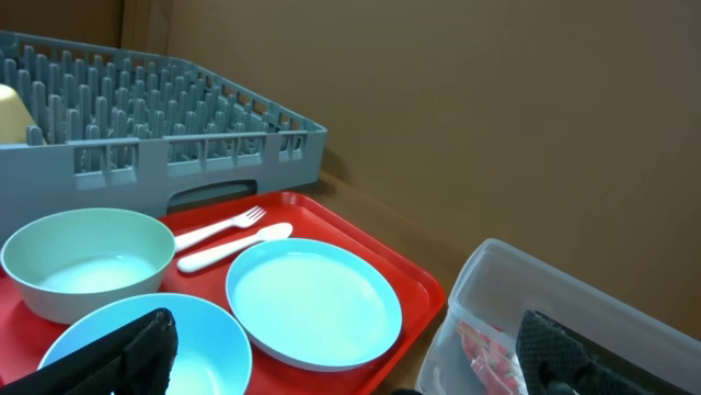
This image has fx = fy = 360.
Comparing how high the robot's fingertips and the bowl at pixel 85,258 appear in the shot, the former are lower.
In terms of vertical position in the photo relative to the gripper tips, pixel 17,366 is further down.
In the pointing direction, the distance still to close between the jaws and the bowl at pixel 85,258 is 0.205 m.
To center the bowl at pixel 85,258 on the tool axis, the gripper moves 0.249 m left and 0.120 m down.
